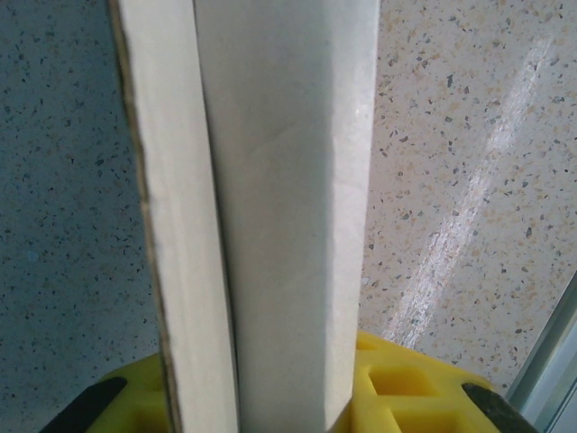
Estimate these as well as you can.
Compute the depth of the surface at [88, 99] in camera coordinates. About 18.5 cm
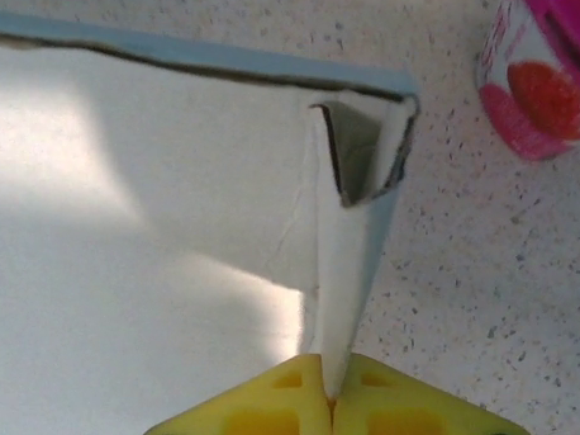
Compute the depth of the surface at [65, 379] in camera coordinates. About 18.1 cm
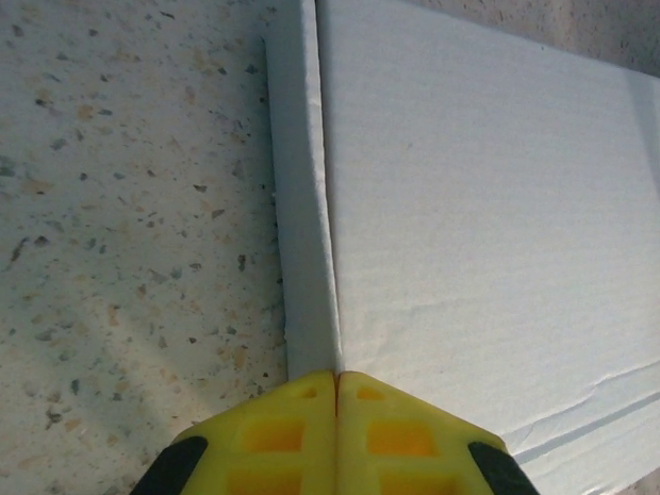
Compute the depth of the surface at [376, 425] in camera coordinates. About 7.0 cm
